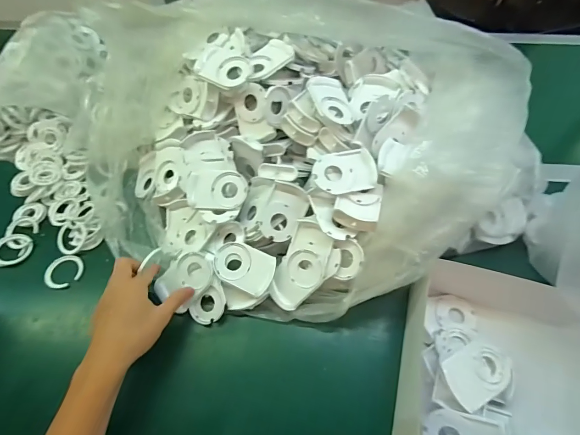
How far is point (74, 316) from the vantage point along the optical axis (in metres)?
0.46

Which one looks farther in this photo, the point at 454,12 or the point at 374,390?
the point at 454,12

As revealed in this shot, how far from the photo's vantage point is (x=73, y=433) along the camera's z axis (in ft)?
1.03

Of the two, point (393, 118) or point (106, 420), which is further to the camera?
point (393, 118)

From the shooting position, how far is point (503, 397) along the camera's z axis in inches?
15.45

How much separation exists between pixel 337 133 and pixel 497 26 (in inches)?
67.79

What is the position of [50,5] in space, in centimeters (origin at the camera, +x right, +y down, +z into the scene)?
(-99.3, -87.9, 136.5)

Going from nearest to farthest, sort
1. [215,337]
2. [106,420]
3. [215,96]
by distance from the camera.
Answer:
[106,420] < [215,337] < [215,96]

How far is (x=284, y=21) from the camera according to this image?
48.9 cm

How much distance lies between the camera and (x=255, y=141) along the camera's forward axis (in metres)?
0.49

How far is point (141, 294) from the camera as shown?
0.40m

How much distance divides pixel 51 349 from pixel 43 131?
40.0 centimetres

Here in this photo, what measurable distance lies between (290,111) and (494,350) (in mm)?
405

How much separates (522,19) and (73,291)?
1981 mm

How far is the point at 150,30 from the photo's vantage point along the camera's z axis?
544mm

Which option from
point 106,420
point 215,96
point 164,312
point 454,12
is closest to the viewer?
point 106,420

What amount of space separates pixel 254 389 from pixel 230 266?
0.16 m

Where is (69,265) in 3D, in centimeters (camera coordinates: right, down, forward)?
(-33.3, 7.2, 49.8)

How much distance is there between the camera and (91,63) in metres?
0.64

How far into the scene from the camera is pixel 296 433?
0.40 metres

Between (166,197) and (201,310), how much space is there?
19.0 centimetres

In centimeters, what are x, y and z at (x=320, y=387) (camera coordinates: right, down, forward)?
(4.0, 21.8, 42.4)
